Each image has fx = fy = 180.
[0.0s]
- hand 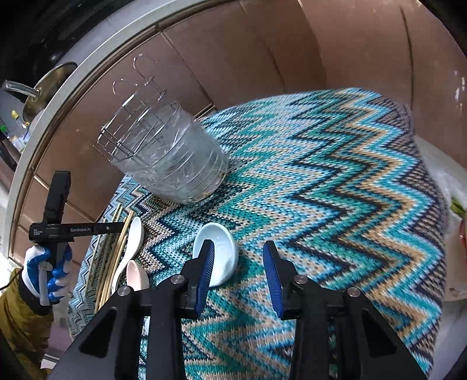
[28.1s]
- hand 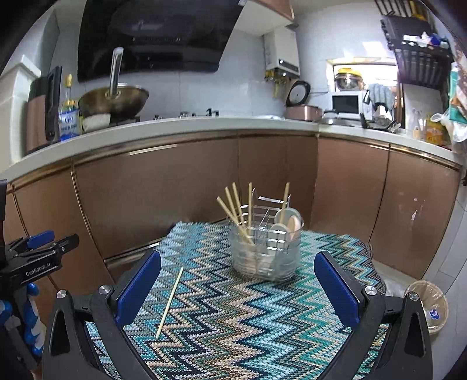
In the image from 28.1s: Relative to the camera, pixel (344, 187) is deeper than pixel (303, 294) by 61.3 cm.
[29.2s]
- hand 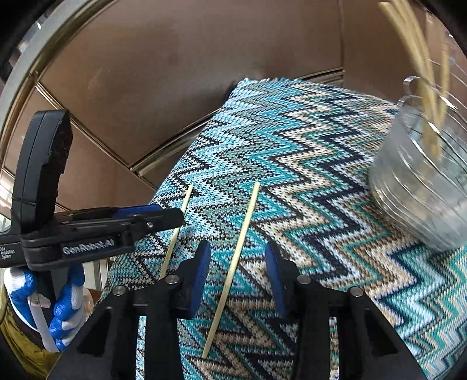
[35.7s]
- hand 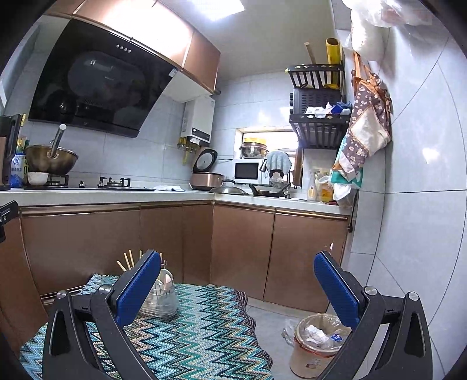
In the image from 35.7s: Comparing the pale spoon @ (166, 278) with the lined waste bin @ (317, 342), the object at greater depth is the lined waste bin.
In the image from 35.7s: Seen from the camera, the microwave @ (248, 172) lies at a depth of 172.1 cm.
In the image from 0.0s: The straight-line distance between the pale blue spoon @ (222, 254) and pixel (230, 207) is 5.6 cm.
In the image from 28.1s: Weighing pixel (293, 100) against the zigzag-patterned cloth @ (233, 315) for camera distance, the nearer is the zigzag-patterned cloth @ (233, 315).
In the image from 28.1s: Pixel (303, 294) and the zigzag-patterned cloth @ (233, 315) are 14.0 cm apart.
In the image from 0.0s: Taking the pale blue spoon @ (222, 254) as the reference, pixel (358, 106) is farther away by 3.1 cm.
